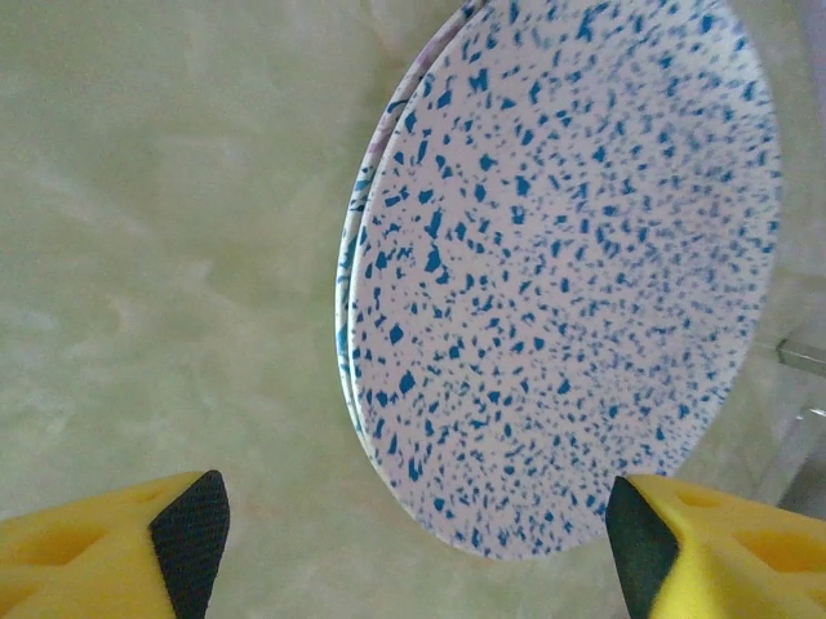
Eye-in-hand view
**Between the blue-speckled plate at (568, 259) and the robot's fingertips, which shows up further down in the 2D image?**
The robot's fingertips are further down in the 2D image.

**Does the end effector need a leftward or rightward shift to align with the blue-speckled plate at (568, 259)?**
From what I can see, right.

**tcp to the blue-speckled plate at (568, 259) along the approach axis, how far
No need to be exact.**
Roughly 12 centimeters.

